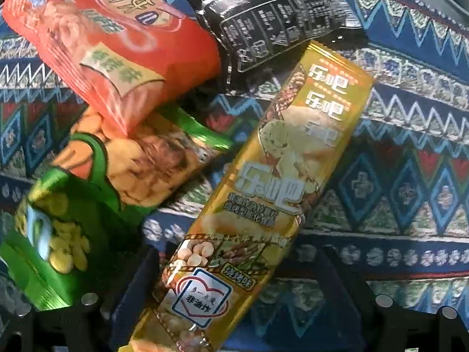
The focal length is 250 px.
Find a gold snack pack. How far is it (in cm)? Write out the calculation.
Pixel: (250, 220)
Edge pixels: (207, 202), (286, 253)
Apparent span = √((286 − 207)² + (253 − 202)²) = 94 px
Physical span ≈ 3.8 cm
Depth = focal length × physical span ÷ apparent span = 250 × 3.8 ÷ 94 = 10.1 cm
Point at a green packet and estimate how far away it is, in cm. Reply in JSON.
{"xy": [77, 220], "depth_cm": 8.8}
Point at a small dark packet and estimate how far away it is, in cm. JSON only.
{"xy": [262, 17], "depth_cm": 10.8}
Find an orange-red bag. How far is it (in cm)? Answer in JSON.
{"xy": [120, 46], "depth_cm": 8.6}
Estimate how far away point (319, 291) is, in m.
0.125
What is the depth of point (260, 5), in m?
0.106
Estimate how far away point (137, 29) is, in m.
0.098
